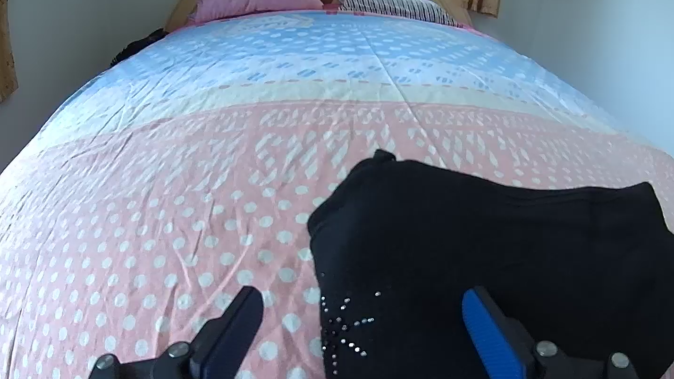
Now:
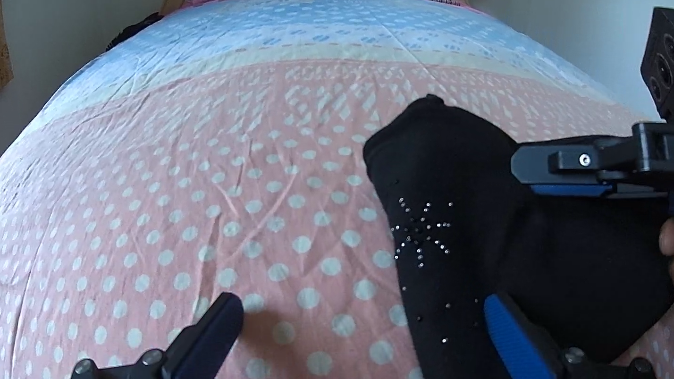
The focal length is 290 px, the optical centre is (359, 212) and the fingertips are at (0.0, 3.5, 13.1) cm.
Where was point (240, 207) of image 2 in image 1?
[193, 279]
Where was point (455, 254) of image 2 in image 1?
[372, 356]
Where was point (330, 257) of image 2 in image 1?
[268, 341]
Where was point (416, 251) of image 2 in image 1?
[331, 356]
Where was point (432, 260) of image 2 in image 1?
[345, 367]
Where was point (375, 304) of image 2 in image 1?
out of view
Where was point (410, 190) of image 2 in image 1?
[334, 281]
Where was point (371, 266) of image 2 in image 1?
[307, 354]
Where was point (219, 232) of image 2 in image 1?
[174, 304]
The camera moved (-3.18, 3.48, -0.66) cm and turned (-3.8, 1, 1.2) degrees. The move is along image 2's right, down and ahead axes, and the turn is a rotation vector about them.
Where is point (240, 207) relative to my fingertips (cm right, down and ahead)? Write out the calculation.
Same point in image 1: (193, 279)
Lens distortion: too large to triangulate
Depth ~ 15.5 cm
Right of the camera ~ -6.8 cm
Down from the camera ~ -0.2 cm
From the fingertips = (right, down, depth) - fingertips = (-6.8, -0.2, 15.5) - (0.0, 3.5, 13.1) = (-6.8, -3.7, 2.4) cm
Would closing now pinch that exact spot? no
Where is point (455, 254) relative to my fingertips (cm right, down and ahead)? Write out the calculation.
Same point in image 1: (372, 356)
Lens distortion: too large to triangulate
Depth ~ 11.2 cm
Right of the camera ~ 3.9 cm
Down from the camera ~ 1.7 cm
From the fingertips = (right, down, depth) - fingertips = (3.9, 1.7, 11.2) - (0.0, 3.5, 13.1) = (3.9, -1.8, -1.9) cm
Would closing now pinch that exact spot? no
